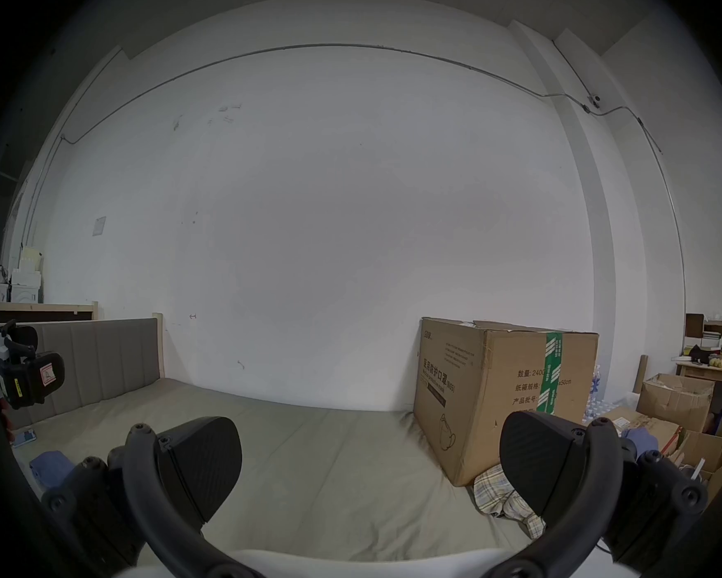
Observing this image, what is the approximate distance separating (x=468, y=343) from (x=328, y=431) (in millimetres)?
661

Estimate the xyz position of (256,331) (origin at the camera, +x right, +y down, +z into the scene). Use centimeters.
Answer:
(-53.7, 21.3, 111.6)

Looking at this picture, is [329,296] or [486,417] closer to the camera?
[486,417]

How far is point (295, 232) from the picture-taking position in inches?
45.55

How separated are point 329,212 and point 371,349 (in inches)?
28.77

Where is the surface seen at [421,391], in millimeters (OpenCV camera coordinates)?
(281, 485, 1011)

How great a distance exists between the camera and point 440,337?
0.86 metres

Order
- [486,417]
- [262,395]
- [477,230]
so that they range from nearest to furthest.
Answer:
[486,417] < [262,395] < [477,230]

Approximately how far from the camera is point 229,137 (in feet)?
3.90

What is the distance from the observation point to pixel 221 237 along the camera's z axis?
114.4 cm

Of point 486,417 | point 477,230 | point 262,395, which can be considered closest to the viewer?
point 486,417

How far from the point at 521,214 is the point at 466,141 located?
58.1cm

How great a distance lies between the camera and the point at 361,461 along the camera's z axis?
645mm

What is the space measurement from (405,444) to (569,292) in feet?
4.73

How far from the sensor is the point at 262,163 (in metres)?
1.18

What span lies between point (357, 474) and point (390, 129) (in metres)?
1.67

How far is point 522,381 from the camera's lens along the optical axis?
0.52m

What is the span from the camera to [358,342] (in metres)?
1.13

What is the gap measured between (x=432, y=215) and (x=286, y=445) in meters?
1.25

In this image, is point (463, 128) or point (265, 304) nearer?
point (265, 304)

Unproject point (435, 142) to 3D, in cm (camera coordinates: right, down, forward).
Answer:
(44.1, -89.6, 120.3)

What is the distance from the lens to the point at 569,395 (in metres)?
0.51
